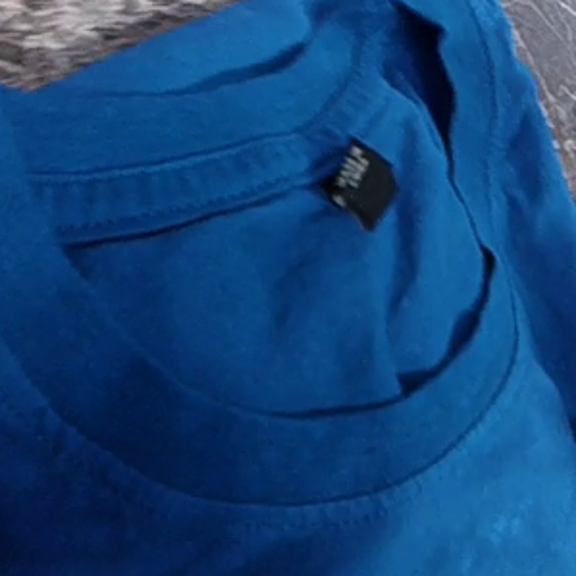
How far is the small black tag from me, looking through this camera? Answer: Approx. 155 mm.
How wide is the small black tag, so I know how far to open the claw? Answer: Approx. 16 mm.
